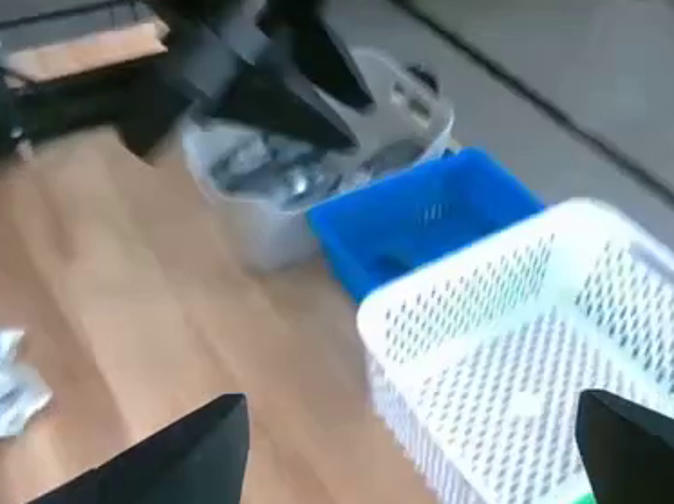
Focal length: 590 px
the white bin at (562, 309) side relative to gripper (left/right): Right.
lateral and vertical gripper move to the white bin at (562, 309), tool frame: Right: 0.13 metres, then down: 0.10 metres.
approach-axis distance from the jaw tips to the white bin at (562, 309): 0.31 metres.
